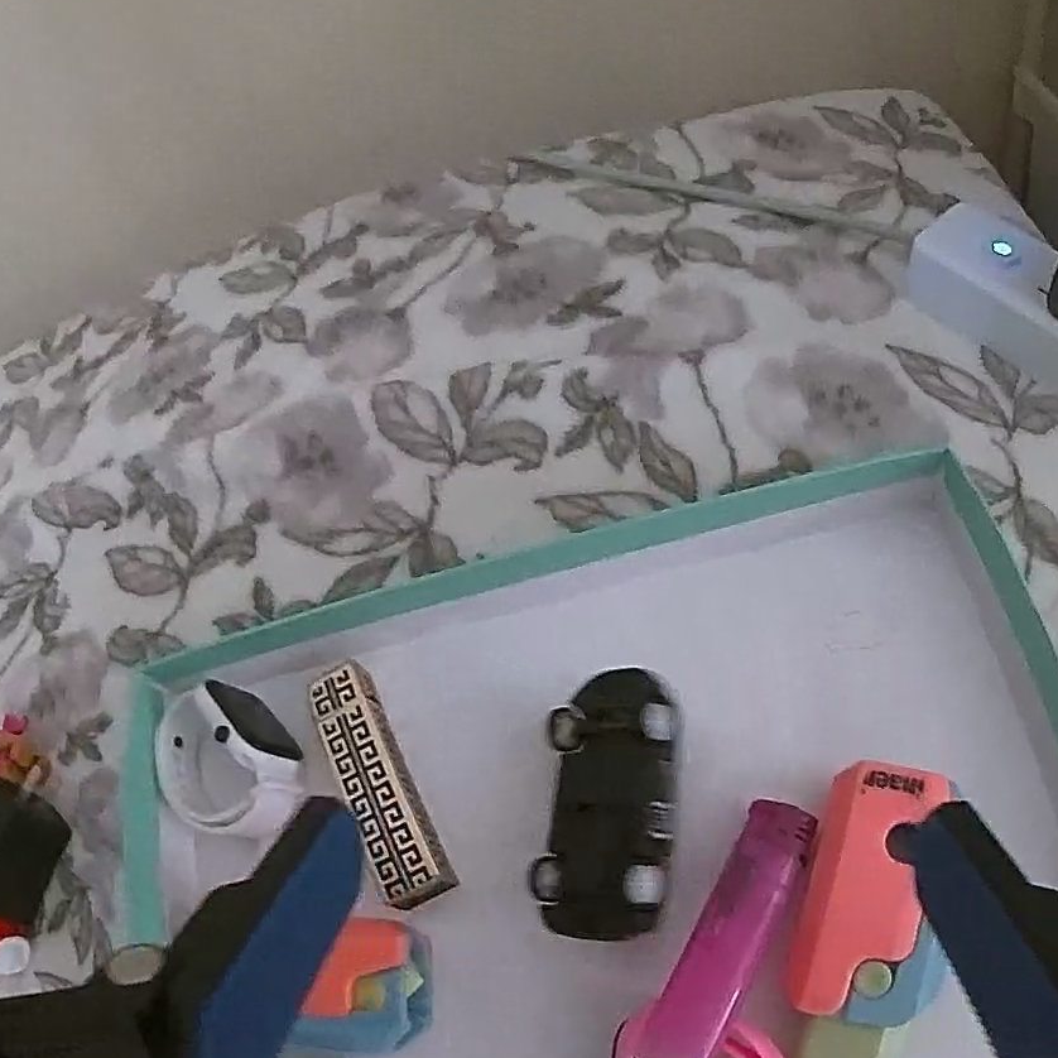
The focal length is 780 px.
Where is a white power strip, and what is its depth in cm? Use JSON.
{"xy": [979, 272], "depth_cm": 26.8}
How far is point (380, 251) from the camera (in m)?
0.370
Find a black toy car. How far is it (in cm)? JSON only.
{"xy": [600, 881], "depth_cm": 19.1}
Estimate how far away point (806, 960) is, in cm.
17.9
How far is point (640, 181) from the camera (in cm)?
36.0
